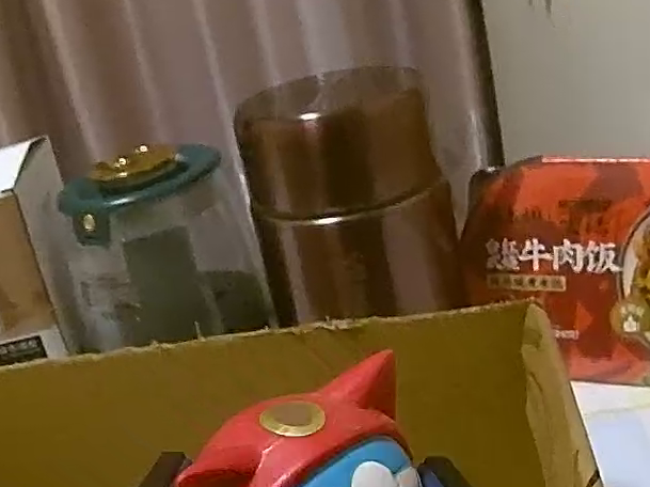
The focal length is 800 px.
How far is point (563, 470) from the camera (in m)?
0.241
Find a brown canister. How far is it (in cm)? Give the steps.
Location: (346, 183)
Endpoints: (254, 219), (445, 177)
Size in the image = sqrt((445 - 254)^2 + (219 - 177)^2) = 196 px
True size ≈ 10.7 cm
Distance = focal length * true size / size in the image = 800 * 10.7 / 196 = 43.7 cm
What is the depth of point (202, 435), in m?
0.343
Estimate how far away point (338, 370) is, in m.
0.322
